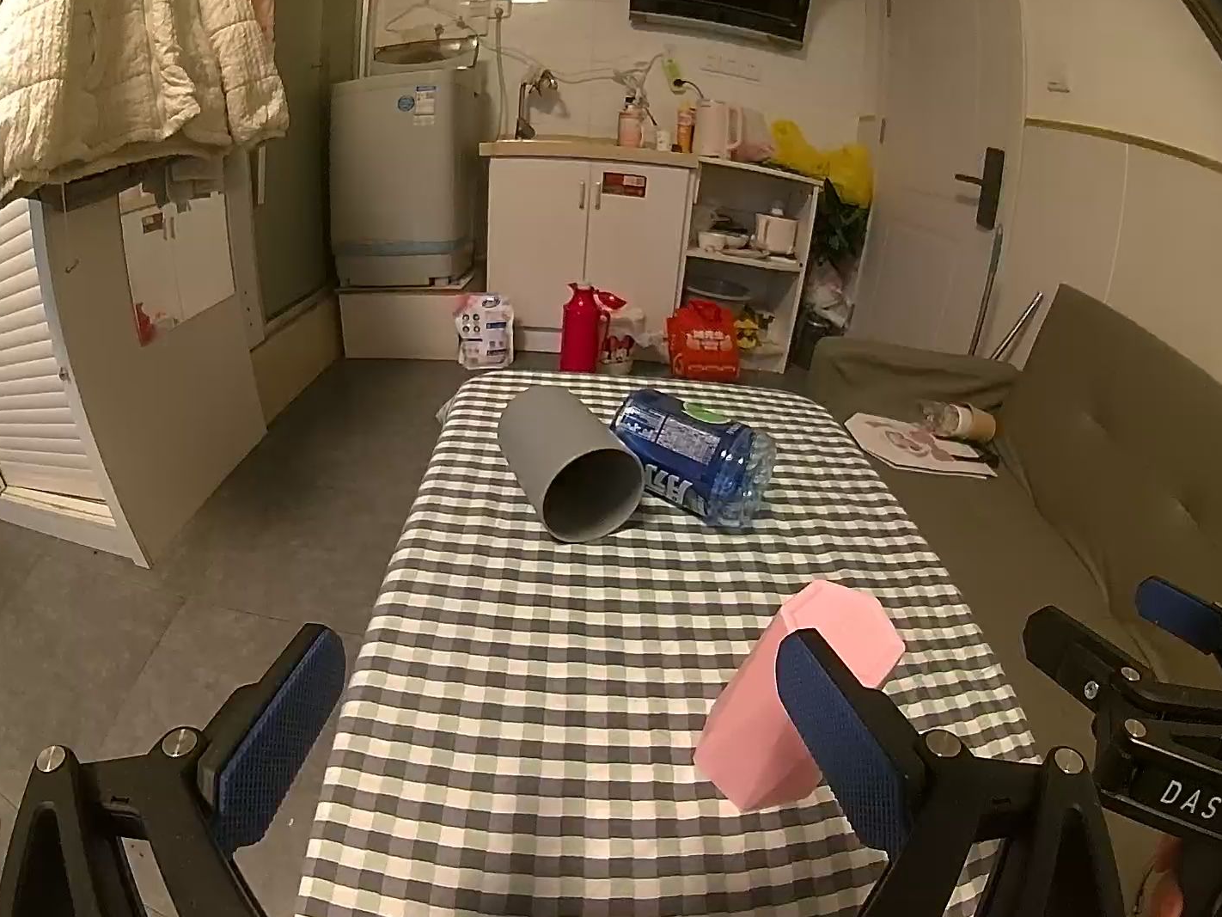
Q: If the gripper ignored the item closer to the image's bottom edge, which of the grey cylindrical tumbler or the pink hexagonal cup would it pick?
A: the grey cylindrical tumbler
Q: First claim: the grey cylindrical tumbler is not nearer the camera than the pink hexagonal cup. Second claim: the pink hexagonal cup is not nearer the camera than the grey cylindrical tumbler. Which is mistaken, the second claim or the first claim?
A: the second claim
